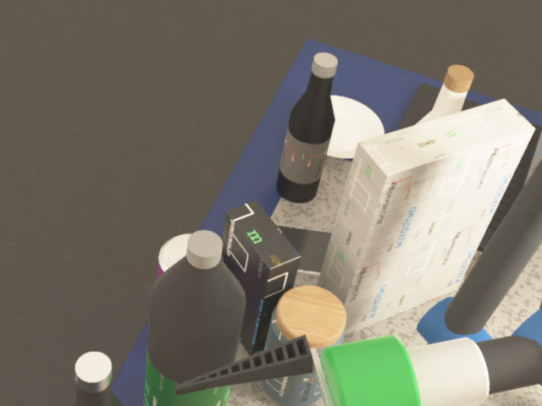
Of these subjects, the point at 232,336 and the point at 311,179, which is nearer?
the point at 232,336

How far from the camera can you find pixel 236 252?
94.8cm

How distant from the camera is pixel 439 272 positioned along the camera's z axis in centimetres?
106.2

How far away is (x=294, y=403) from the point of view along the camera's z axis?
96.0cm

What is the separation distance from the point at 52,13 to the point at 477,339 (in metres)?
2.025

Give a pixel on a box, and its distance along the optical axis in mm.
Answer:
(419, 210), 918 mm

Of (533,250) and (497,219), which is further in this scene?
(497,219)

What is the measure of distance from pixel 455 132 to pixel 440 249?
0.586ft

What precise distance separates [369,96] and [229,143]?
0.932 m

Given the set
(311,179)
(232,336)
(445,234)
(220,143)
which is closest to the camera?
(232,336)

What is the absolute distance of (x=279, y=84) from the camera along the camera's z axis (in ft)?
8.139

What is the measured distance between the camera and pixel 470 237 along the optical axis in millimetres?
1033

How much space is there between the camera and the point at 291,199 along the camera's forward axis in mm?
1193

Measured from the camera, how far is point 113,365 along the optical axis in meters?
1.764

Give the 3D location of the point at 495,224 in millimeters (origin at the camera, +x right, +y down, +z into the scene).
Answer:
(320, 31, 1204)

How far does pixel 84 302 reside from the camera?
73.33 inches

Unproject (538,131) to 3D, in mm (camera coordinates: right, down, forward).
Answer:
(431, -116, 1364)

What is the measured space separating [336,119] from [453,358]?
0.704 meters

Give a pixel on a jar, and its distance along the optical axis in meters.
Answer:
[319,329], 0.888 meters
